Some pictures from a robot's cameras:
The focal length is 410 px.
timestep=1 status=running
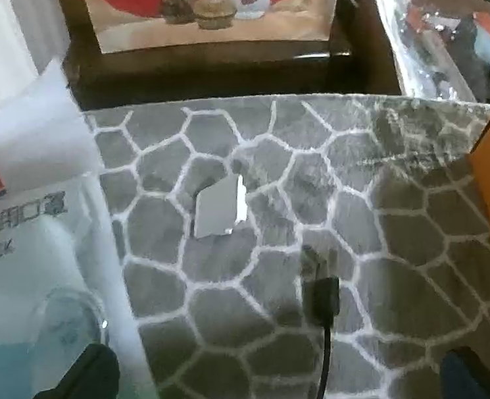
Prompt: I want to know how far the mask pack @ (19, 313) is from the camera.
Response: About 14.1 cm.

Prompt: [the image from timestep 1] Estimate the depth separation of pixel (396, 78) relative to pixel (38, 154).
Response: About 27.6 cm.

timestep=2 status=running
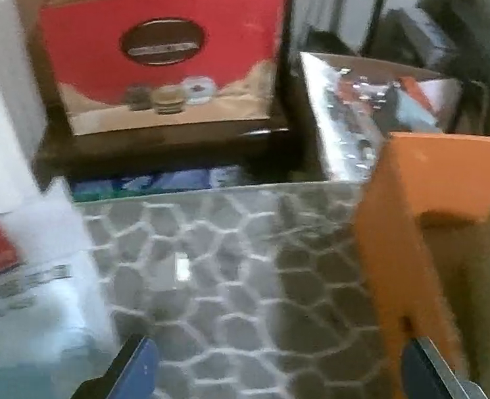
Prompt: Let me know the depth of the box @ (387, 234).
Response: About 24.1 cm.

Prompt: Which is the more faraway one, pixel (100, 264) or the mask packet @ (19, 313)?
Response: Pixel (100, 264).

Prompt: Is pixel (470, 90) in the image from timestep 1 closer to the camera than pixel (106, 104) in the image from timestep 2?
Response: Yep.

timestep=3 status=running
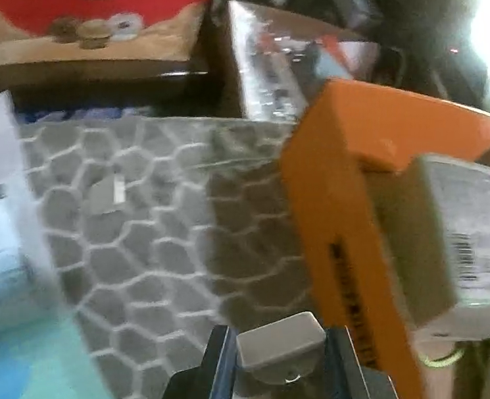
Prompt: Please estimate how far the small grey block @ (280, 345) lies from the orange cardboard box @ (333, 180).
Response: About 15.1 cm.

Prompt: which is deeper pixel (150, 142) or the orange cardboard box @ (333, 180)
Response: Pixel (150, 142).

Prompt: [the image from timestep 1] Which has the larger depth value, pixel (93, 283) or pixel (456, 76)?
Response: Pixel (456, 76).

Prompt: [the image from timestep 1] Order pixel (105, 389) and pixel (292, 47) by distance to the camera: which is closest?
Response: Pixel (105, 389).

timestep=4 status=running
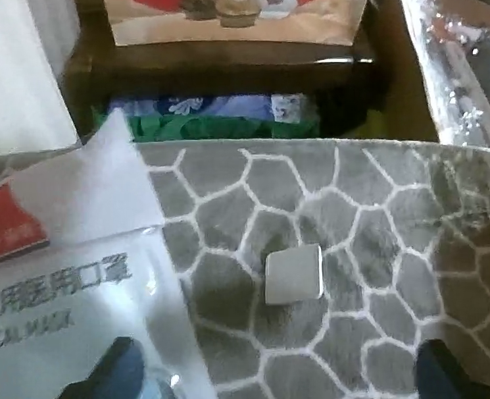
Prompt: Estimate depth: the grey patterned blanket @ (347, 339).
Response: About 16.8 cm.

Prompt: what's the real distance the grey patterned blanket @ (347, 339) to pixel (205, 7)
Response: About 43.1 cm.

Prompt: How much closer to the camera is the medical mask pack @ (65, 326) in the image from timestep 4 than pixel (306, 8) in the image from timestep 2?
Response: 85.0 cm.

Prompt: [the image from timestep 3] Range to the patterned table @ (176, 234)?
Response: About 27.5 cm.

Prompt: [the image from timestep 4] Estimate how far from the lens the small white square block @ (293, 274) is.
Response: About 17.1 cm.

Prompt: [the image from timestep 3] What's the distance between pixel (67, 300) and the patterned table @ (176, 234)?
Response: About 8.7 cm.

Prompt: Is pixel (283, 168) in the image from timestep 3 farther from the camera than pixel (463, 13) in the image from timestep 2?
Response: Nope.

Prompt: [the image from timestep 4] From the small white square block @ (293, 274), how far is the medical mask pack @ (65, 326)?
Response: About 9.8 cm.

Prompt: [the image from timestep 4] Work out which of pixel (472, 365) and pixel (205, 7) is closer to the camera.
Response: Pixel (472, 365).

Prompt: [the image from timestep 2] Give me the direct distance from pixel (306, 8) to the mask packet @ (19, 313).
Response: About 100.6 cm.

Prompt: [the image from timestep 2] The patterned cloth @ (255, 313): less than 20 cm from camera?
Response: Nope.

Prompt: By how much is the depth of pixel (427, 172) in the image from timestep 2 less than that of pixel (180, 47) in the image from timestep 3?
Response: 36.2 cm.

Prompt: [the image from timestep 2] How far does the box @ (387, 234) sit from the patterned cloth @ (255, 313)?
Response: About 10.0 cm.

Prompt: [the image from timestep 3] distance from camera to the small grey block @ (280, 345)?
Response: About 11.8 cm.

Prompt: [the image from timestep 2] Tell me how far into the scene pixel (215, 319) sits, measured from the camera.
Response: About 26.0 cm.

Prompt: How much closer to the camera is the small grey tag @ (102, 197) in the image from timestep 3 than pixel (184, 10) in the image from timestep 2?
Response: 23.5 cm.

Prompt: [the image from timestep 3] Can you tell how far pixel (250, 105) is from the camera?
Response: About 56.9 cm.

